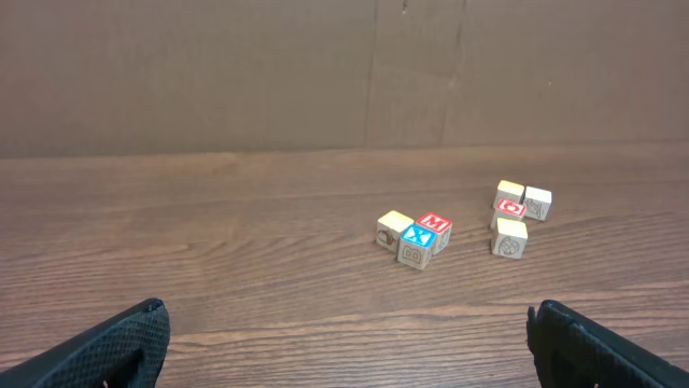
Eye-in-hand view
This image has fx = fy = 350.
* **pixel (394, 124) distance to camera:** 628mm
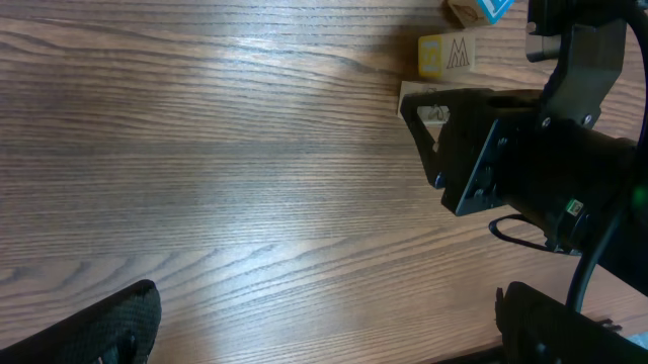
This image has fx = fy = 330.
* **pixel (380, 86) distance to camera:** 268mm
